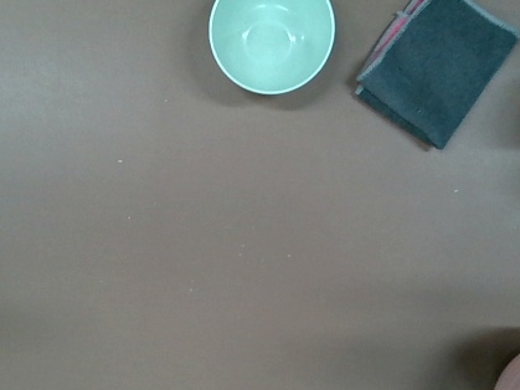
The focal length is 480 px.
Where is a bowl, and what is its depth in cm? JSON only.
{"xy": [271, 21], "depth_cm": 49.1}
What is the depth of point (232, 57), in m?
0.491
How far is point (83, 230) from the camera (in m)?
0.544
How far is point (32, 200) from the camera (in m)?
0.541
